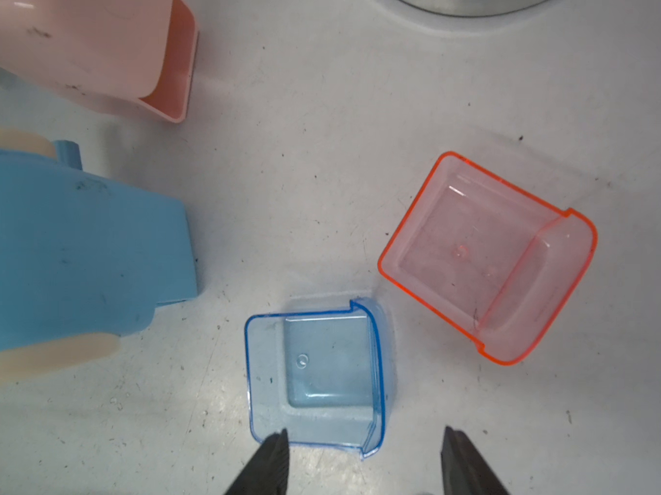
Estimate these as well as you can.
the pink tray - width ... 7.9cm.
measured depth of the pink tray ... 14.8cm.
